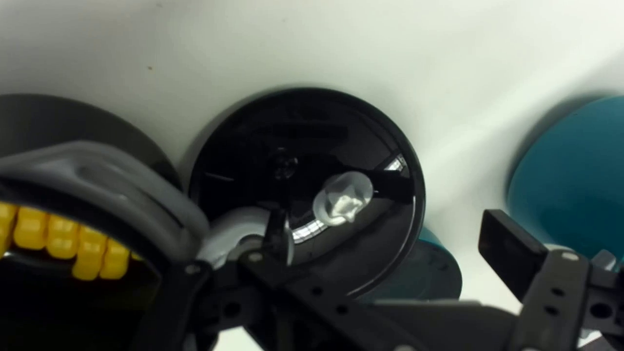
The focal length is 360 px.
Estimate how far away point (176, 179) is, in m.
0.173
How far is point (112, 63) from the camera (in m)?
0.153
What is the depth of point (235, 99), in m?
0.172
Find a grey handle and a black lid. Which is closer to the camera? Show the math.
Grey handle: at (87, 169), depth ≈ 9.8 cm
Black lid: at (308, 134), depth ≈ 17.7 cm
Depths: 9.8 < 17.7
Closer: grey handle
